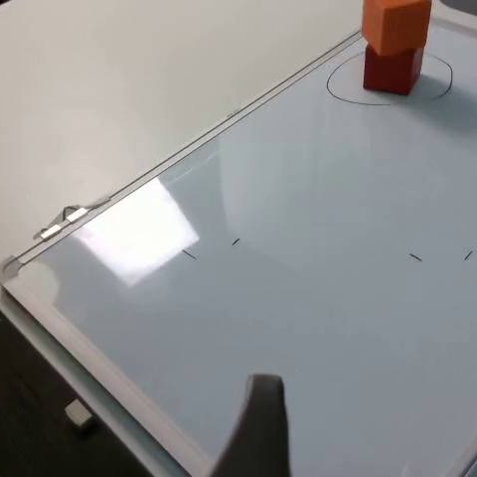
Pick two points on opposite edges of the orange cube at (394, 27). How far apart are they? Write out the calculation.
Actual span ≈ 6.5 cm
Endpoints: (362, 27), (427, 27)
Span in the image = 427 - 362 = 65 px
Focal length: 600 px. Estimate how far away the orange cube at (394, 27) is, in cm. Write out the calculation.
Distance = focal length * actual span / span in the image = 600 * 6.5 / 65 = 60.0 cm
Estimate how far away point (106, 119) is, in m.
0.68
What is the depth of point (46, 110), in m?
0.70
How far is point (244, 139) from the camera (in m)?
0.63
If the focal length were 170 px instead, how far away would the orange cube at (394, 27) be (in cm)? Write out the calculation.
Distance = focal length * actual span / span in the image = 170 * 6.5 / 65 = 17.0 cm
